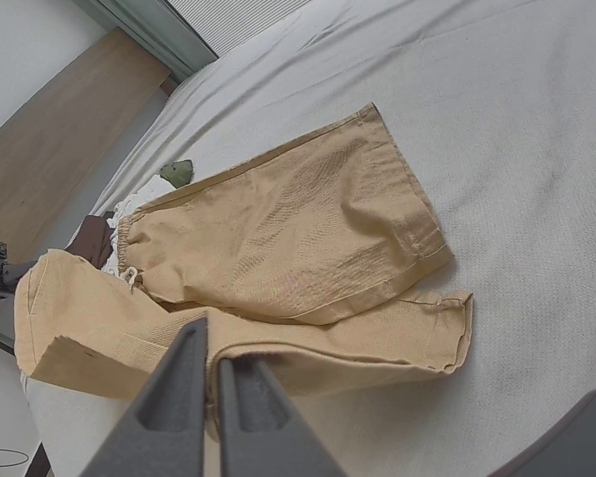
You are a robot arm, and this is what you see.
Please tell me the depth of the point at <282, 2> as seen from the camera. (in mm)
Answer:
It's roughly 929mm from the lens.
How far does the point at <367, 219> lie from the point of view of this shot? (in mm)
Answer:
Looks like 257mm.
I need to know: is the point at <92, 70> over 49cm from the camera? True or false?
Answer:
True
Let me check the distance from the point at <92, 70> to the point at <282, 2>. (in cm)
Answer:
My estimate is 90.9cm.
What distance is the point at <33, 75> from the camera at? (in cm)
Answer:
67.3cm, roughly.
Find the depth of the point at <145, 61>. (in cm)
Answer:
Looks like 106.0cm.
